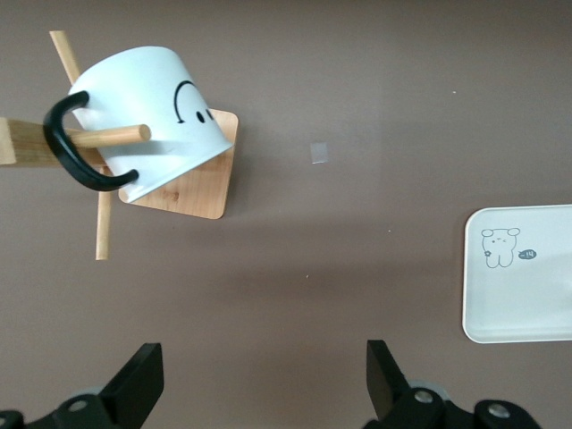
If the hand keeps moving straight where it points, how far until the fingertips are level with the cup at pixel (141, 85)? about 2.9 in
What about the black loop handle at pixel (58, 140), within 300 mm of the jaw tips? yes
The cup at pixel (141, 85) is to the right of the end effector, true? no
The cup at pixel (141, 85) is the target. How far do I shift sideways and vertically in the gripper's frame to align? left 3.4 in and up 5.6 in
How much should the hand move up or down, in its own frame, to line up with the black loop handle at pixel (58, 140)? up 4.1 in
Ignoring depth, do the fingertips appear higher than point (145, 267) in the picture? no
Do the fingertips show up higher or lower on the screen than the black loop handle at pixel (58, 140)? lower
